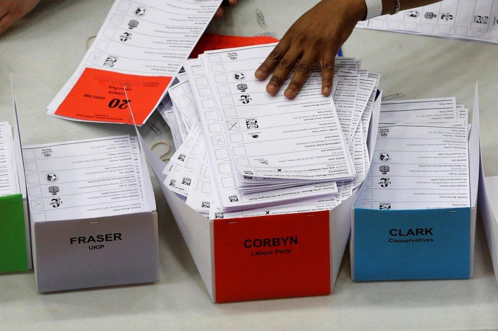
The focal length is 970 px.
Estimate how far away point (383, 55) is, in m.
1.701
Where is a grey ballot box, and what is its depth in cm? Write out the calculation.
Position in the image: (97, 249)
Opposite edges: (33, 264), (156, 234)
Size in pixels = √((156 − 33)² + (264 − 234)²) = 127 px
Physical size ≈ 17.1 cm
Depth = focal length × physical size / size in pixels = 970 × 17.1 / 127 = 130.6 cm
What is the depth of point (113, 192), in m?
1.402
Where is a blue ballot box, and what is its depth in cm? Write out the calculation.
Position in the image: (417, 234)
Opposite edges: (354, 280), (477, 191)
Size in pixels = √((477 − 354)² + (280 − 191)²) = 152 px
Physical size ≈ 20.4 cm
Depth = focal length × physical size / size in pixels = 970 × 20.4 / 152 = 130.2 cm
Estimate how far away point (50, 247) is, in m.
1.286
